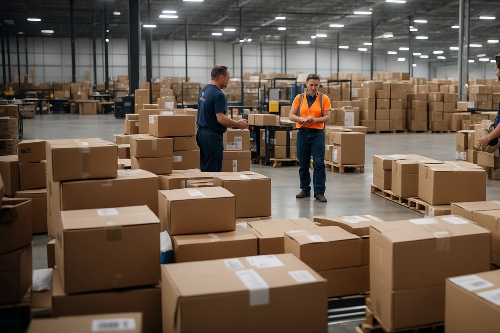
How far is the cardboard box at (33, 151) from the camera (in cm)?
492.6
